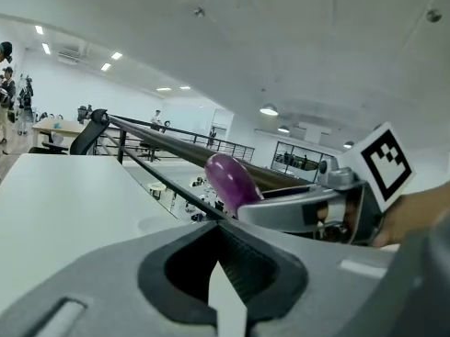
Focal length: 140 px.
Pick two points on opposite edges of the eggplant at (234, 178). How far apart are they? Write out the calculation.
Actual size ≈ 4.1 cm
Endpoints: (216, 191), (246, 171)
Apparent size = √((246 - 216)² + (191 - 171)²) = 36 px
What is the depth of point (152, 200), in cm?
52.9
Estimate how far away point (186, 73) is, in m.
3.101
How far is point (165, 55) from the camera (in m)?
2.456
